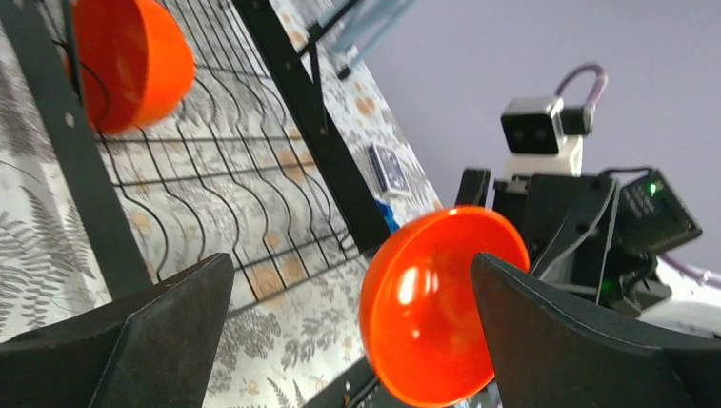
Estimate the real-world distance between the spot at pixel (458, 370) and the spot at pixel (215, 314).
16.5 centimeters
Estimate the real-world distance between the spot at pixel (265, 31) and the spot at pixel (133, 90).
27.5 centimeters
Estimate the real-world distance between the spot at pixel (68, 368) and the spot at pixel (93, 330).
1.2 centimeters
